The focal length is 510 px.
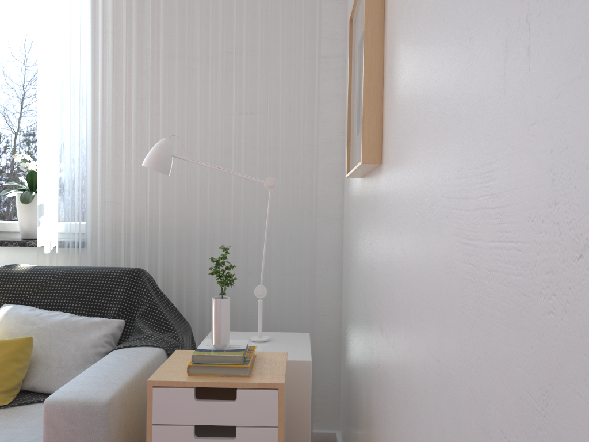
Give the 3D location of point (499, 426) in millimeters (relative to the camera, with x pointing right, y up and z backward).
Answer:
(201, -192, -499)

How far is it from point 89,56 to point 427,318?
2.11 meters

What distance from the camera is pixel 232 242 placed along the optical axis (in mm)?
2324

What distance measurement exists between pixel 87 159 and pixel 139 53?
1.74 feet

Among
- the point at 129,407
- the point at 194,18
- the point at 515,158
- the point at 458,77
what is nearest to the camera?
the point at 515,158

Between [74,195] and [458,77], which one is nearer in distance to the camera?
[458,77]

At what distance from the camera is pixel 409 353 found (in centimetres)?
91

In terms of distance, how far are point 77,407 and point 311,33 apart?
1766 mm

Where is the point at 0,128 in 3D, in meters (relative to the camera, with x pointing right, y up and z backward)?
(-1.53, 0.53, -2.65)

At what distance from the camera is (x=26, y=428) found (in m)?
1.44

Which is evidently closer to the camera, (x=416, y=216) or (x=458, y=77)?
(x=458, y=77)

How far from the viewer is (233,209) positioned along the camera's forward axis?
2.33m

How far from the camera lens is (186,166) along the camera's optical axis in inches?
91.4

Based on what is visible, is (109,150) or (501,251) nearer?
(501,251)

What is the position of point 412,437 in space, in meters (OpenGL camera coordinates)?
(0.20, -0.36, -0.88)

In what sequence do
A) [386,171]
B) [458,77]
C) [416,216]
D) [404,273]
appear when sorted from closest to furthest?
[458,77] < [416,216] < [404,273] < [386,171]

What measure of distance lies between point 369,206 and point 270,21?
1.24 meters

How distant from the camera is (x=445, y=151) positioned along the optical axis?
70 cm

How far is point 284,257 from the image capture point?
2.31 meters

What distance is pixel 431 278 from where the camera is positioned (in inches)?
30.3

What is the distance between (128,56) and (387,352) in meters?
1.82

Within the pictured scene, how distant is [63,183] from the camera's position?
7.59ft

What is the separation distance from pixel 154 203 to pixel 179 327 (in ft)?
1.91
